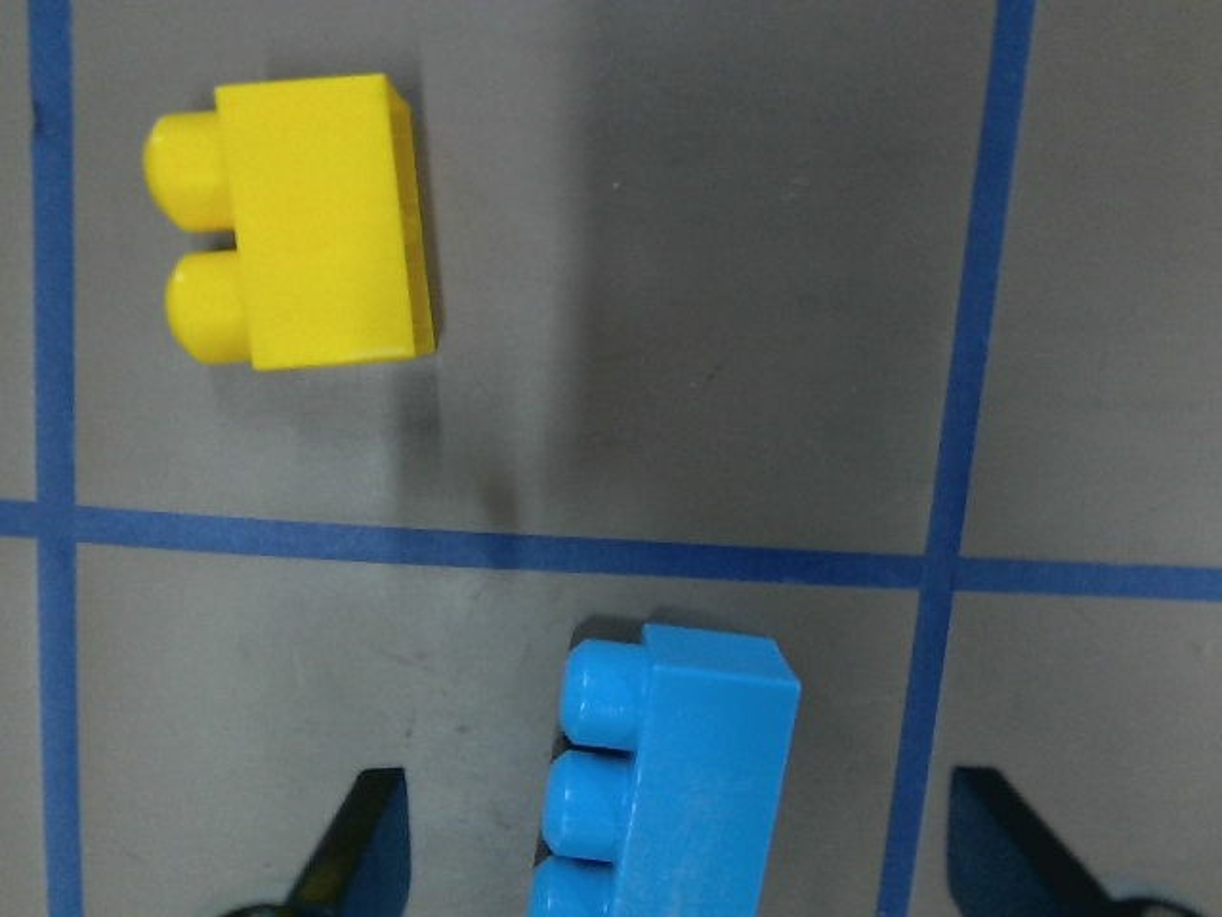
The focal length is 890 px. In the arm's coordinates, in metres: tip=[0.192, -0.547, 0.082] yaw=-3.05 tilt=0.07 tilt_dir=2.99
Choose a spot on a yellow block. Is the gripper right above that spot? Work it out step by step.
Yellow block: at (298, 163)
Where the gripper would land: (650, 659)
Offset right in the image ≈ -0.075 m
Offset up in the image ≈ 0.118 m
Image right, in the arm's axes = (cos(yaw), sin(yaw)) = (cos(-3.05), sin(-3.05)) = (-0.996, -0.091)
Image up, in the arm's axes = (-sin(yaw), cos(yaw)) = (0.091, -0.996)
Move = offset right × image right + offset up × image up = -0.075 × (-0.996, -0.091) + 0.118 × (0.091, -0.996) = (0.085, -0.111) m
Goal = tip + move = (0.192, -0.547) + (0.085, -0.111) = (0.277, -0.658) m
Distance to move = √(0.085² + (-0.111)²) = 0.140 m
Lined up (within 0.02 m)? 0.140 ≥ 0.02, so no
